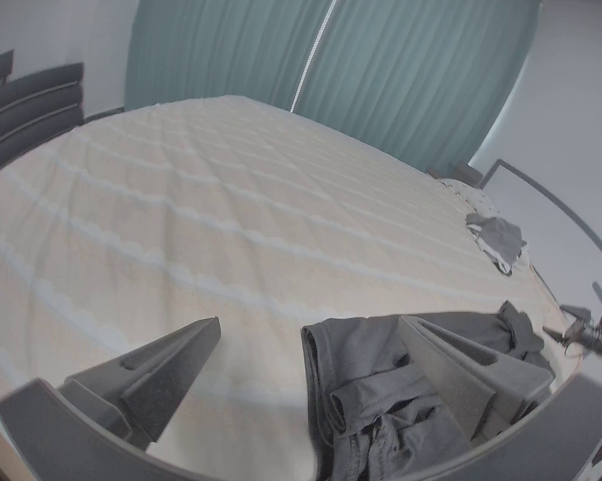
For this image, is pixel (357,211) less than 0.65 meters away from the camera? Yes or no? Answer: Yes
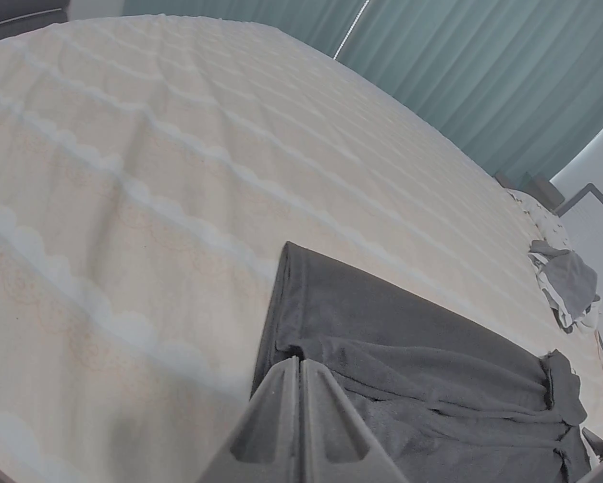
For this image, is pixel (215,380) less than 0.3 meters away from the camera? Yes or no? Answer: Yes
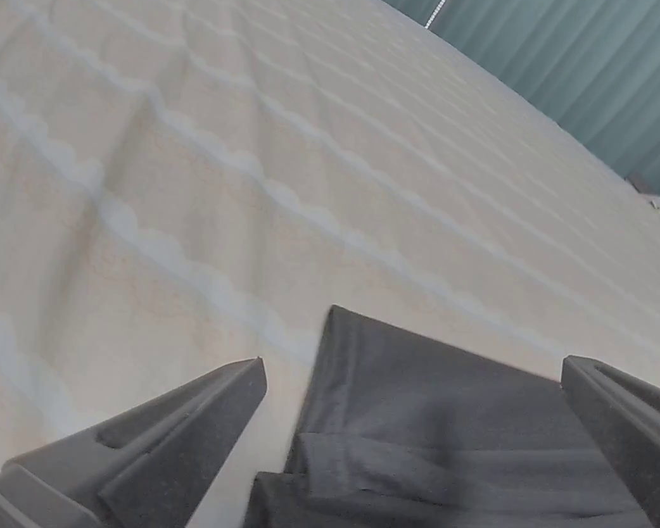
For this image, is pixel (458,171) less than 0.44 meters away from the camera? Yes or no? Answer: Yes
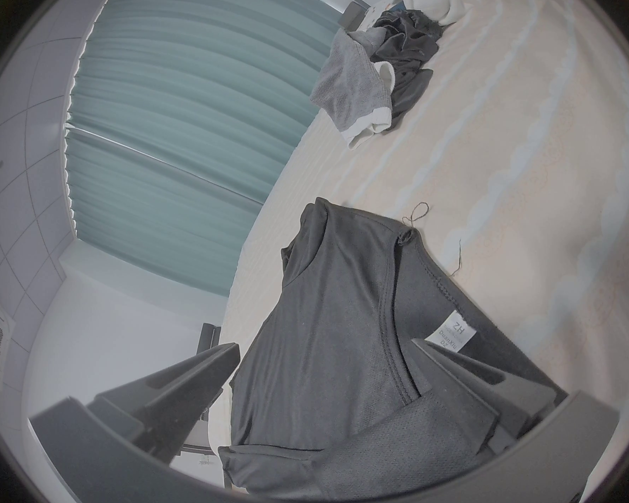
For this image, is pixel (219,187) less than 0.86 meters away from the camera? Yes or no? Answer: No
